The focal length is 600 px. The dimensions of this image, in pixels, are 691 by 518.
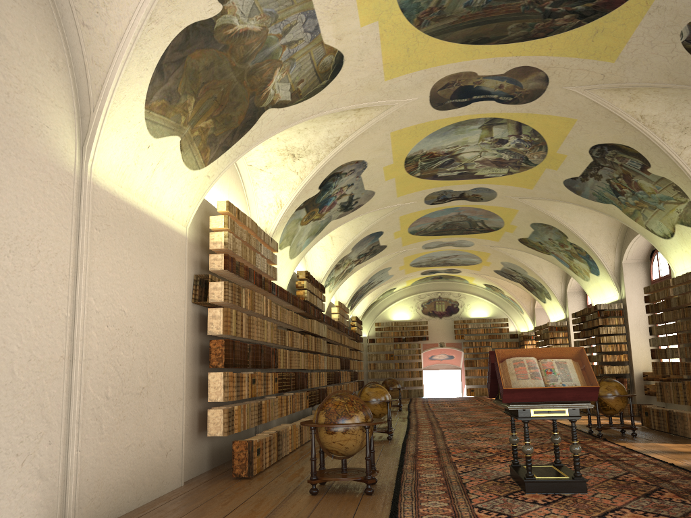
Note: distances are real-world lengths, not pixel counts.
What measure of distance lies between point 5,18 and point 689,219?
14750 mm

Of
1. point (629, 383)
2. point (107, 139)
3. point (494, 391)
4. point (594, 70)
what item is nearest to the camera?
point (107, 139)

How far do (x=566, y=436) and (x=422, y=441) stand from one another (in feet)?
11.5

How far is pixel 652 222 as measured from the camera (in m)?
16.3

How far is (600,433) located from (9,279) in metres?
13.3

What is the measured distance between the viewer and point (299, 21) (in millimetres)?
8687

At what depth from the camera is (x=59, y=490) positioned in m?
6.36

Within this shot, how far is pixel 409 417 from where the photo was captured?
2188 cm

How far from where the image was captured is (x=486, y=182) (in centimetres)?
1877

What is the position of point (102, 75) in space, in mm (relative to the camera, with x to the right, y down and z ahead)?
(-2824, -2280, 6966)

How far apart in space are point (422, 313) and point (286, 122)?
29392 millimetres

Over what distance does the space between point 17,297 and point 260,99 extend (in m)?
5.38

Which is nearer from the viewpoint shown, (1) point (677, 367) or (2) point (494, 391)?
(2) point (494, 391)

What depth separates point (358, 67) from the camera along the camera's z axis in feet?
35.0

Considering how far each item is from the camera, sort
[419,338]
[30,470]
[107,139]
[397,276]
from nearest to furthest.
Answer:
[30,470], [107,139], [397,276], [419,338]

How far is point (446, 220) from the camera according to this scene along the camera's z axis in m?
23.6

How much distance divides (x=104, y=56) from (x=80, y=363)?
11.6ft

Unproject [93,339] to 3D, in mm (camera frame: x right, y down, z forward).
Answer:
(-2962, 807, 7031)

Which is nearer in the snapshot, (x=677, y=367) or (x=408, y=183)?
(x=677, y=367)

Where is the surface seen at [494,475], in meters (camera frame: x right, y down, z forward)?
(2.36, 3.24, 9.45)

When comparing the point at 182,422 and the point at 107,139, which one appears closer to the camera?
the point at 107,139

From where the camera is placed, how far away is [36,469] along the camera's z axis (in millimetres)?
6013

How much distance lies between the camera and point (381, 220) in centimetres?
2115
